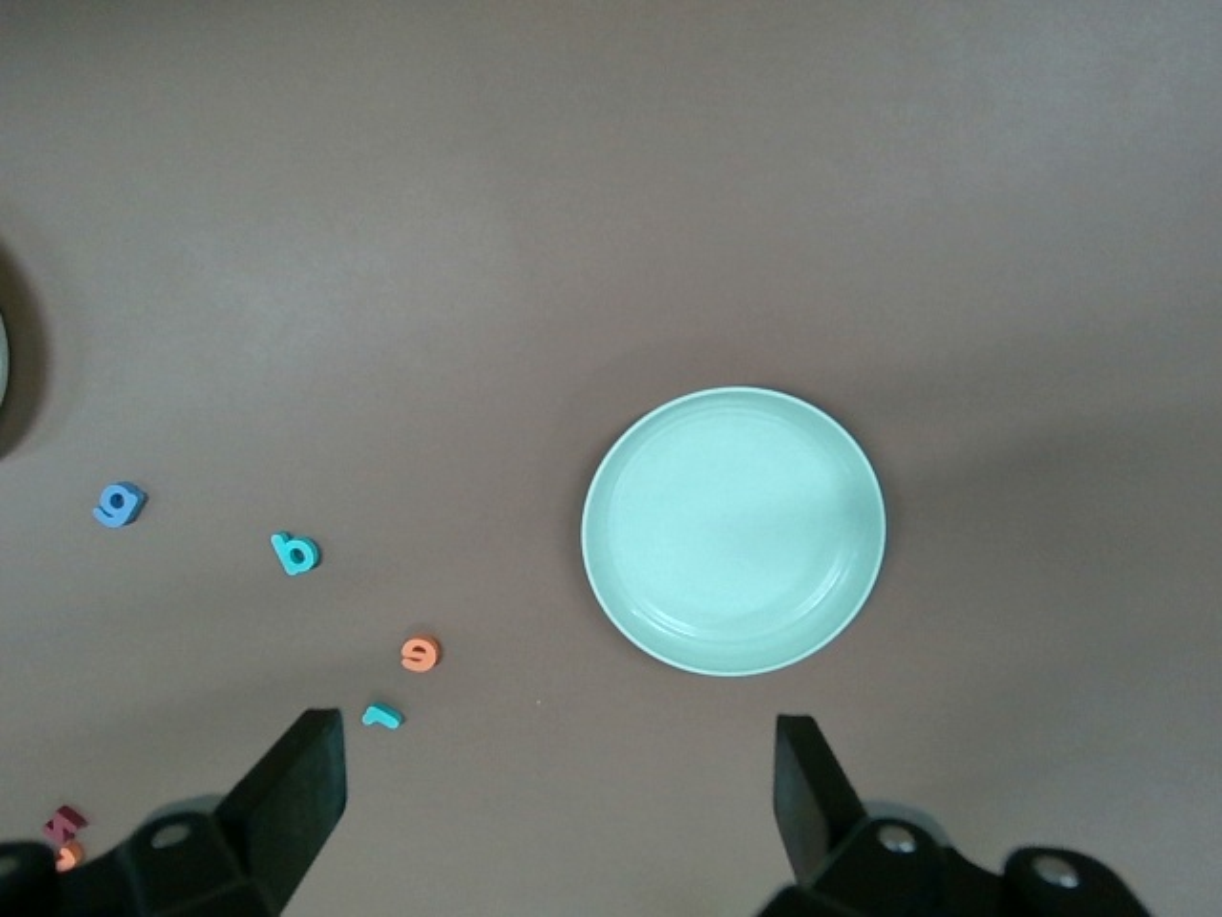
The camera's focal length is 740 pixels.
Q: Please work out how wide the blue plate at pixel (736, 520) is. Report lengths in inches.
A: 7.9
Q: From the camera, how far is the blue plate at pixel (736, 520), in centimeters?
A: 50.5
